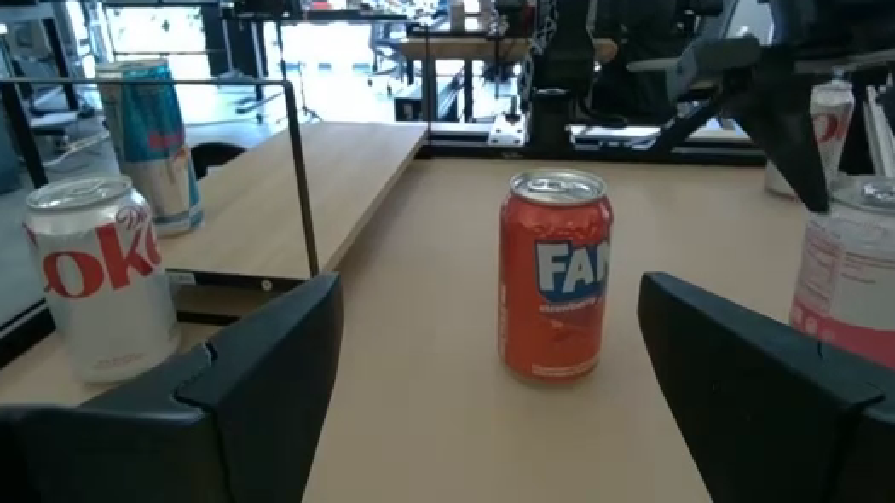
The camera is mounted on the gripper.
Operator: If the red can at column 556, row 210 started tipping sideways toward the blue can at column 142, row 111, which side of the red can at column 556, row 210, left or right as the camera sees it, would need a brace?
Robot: left
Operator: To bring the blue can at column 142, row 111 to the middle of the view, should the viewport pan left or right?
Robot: left
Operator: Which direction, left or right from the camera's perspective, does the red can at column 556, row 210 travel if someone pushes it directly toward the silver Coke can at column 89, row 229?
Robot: left
